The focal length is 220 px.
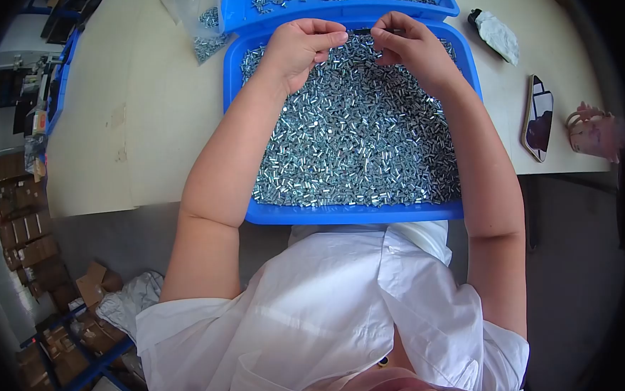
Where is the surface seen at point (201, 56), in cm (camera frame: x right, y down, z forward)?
(-19.5, -25.5, 30.1)

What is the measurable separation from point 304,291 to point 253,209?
0.173 m

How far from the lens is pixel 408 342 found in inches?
5.57

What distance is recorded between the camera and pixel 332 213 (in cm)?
31.2

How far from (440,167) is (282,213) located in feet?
0.786

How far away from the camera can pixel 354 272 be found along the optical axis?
219mm

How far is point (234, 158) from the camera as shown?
235 mm

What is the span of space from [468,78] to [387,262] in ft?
0.939

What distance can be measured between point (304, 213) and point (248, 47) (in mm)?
280

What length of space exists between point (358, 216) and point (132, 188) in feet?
1.613

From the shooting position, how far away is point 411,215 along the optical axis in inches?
11.46

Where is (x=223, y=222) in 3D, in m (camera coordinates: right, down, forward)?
(-0.111, 0.034, 0.258)

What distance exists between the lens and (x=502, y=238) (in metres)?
0.184

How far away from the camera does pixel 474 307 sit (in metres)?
0.149

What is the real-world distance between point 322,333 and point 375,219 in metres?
0.180

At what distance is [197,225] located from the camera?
237 mm

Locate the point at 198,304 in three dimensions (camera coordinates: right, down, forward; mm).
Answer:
(-96, 93, 151)

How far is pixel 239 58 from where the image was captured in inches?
11.15
